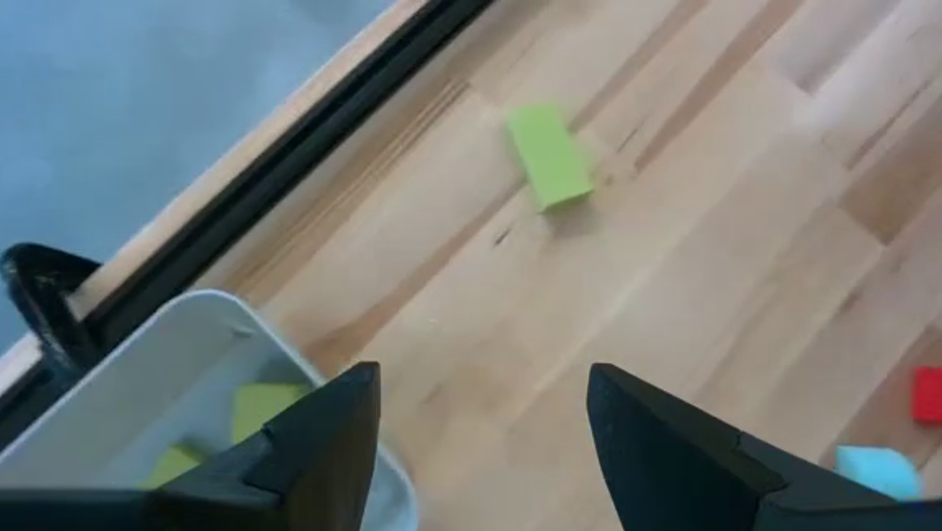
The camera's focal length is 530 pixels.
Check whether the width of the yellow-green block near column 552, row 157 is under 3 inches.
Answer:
yes
